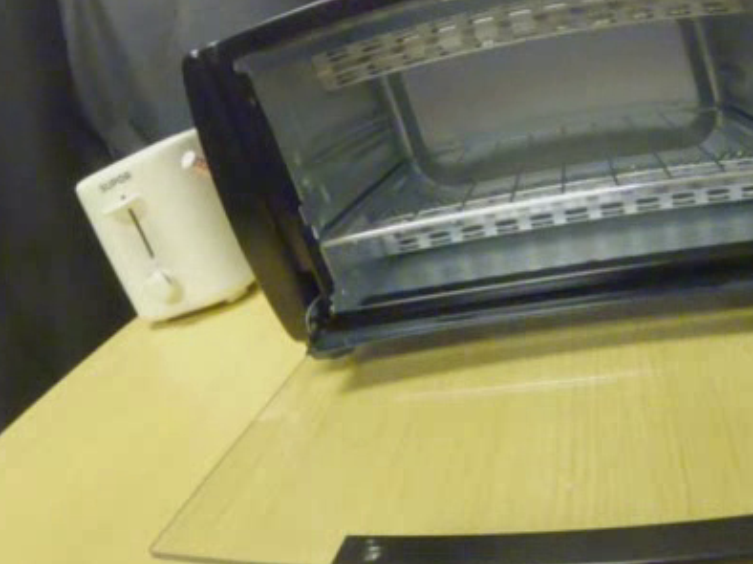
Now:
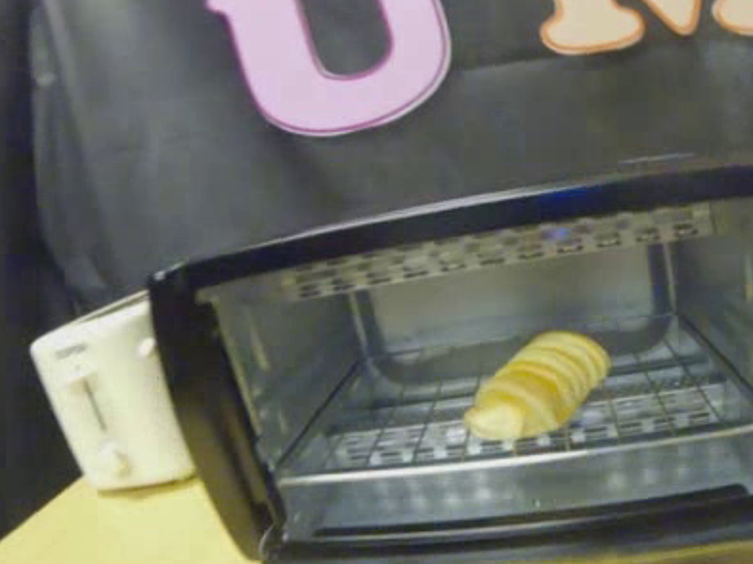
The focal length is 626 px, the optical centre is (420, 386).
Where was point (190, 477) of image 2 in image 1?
[244, 292]
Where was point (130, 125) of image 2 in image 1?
[159, 1]
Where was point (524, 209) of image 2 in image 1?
out of view
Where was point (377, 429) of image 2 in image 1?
[422, 212]
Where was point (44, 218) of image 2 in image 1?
[81, 99]
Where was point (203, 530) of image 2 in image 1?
[257, 340]
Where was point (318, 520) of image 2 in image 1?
[364, 289]
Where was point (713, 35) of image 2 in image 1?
out of view
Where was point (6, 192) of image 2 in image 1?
[40, 78]
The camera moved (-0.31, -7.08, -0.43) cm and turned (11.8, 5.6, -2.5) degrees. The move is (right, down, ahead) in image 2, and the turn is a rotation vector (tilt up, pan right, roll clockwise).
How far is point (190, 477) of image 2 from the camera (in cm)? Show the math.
Match in image 1: (244, 292)
Lens distortion: too large to triangulate
Depth ~ 48.5 cm
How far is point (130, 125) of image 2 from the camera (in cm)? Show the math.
Match in image 1: (159, 1)
Lens distortion: too large to triangulate
Depth ~ 72.5 cm
